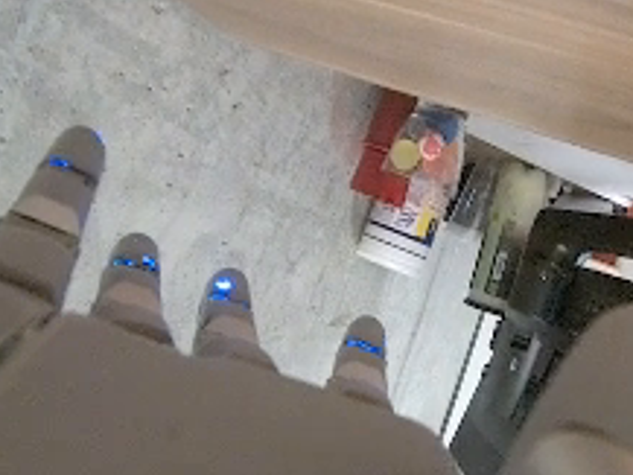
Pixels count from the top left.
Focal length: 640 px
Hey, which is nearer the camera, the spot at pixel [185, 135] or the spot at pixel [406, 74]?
the spot at pixel [406, 74]
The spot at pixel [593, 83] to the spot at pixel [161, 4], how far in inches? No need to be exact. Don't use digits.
fourteen inches
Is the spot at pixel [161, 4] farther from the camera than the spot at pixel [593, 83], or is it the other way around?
the spot at pixel [161, 4]
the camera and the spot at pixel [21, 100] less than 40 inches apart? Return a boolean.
true
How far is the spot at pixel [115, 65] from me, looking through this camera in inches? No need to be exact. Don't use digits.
twenty inches
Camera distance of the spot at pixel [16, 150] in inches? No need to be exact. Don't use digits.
eighteen inches
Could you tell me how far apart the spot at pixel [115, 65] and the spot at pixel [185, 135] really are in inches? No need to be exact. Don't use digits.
four inches
